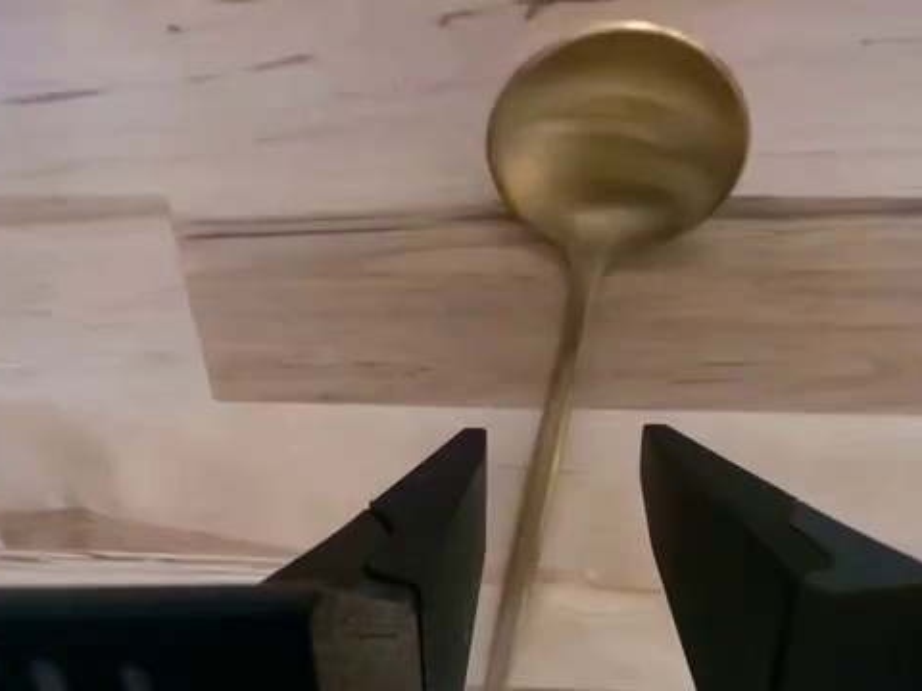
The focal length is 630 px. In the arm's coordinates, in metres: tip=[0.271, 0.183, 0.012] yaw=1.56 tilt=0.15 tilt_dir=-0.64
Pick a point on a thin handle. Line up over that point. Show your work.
Thin handle: at (550, 461)
Where the gripper would land: (569, 390)
Gap right in the image ≈ -0.003 m
Gap up in the image ≈ -0.018 m
Image right, in the arm's axes = (cos(yaw), sin(yaw)) = (cos(1.56), sin(1.56)) = (0.011, 1.000)
Image up, in the arm's axes = (-sin(yaw), cos(yaw)) = (-1.000, 0.011)
Move = gap right × image right + gap up × image up = -0.003 × (0.011, 1.000) + (-0.018) × (-1.000, 0.011) = (0.018, -0.003) m
New position = tip + move = (0.271, 0.183) + (0.018, -0.003) = (0.289, 0.180) m
Length of the move = √(0.018² + (-0.003)²) = 0.018 m
Already lined up (within 0.02 m)? 0.018 < 0.02, so yes
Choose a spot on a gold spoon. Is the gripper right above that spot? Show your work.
Gold spoon: at (619, 125)
Where the gripper would land: (569, 390)
Gap right in the image ≈ 0.005 m
Gap up in the image ≈ 0.052 m
Image right, in the arm's axes = (cos(yaw), sin(yaw)) = (cos(1.56), sin(1.56)) = (0.011, 1.000)
Image up, in the arm's axes = (-sin(yaw), cos(yaw)) = (-1.000, 0.011)
Move = gap right × image right + gap up × image up = 0.005 × (0.011, 1.000) + 0.052 × (-1.000, 0.011) = (-0.052, 0.006) m
New position = tip + move = (0.271, 0.183) + (-0.052, 0.006) = (0.219, 0.189) m
Length of the move = √((-0.052)² + 0.006²) = 0.052 m
Lined up (within 0.02 m)? 0.052 ≥ 0.02, so no
